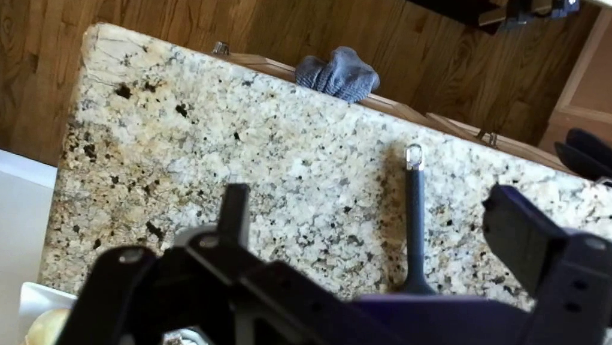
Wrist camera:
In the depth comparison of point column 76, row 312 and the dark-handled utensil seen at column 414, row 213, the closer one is point column 76, row 312.
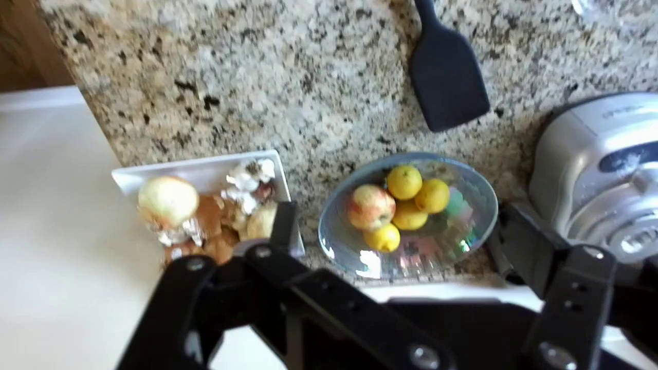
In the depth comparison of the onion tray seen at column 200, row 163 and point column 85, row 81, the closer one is point column 85, row 81.
